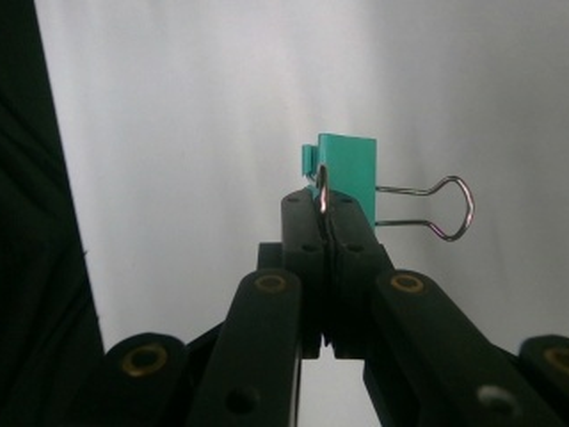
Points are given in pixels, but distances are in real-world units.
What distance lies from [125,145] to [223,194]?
0.203 feet

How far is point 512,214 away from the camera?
17.7 centimetres

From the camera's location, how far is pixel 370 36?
18.7 cm

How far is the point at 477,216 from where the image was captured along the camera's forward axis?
0.179m

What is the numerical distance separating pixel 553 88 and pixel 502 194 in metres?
0.053

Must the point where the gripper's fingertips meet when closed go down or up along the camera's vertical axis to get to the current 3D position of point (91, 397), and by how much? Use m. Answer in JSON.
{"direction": "down", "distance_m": 0.018}

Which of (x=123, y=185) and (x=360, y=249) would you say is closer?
(x=360, y=249)

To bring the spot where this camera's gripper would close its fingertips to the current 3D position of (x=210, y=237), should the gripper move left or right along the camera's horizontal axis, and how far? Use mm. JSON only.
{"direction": "left", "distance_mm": 48}

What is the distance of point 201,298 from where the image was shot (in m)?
0.203

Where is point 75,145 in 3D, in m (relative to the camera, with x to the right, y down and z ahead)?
(-0.117, -0.038, 0.215)

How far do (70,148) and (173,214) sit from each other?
7.2cm

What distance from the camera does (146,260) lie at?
0.683 feet

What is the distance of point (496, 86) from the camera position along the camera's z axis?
177 millimetres

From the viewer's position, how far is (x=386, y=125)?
7.34 inches

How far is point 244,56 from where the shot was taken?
19.8cm

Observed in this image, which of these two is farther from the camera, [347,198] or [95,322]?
[95,322]

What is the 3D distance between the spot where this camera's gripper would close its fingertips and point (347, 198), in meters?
0.015

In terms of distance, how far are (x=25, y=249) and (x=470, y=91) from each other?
1.004ft

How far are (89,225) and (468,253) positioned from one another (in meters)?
0.198

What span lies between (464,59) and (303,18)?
0.264 feet

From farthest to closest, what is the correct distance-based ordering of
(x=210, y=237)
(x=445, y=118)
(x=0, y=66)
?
1. (x=0, y=66)
2. (x=210, y=237)
3. (x=445, y=118)

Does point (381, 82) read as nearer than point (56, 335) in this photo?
Yes

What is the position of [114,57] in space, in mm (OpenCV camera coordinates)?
(-93, -85, 210)

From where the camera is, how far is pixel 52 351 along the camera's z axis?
11.71 inches

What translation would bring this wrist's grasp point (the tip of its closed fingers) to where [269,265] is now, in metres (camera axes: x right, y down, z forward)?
(-0.013, 0.006, -0.022)

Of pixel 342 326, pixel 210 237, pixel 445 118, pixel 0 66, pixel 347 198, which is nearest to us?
pixel 342 326

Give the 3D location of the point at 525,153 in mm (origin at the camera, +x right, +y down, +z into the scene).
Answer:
(110, -27, 175)
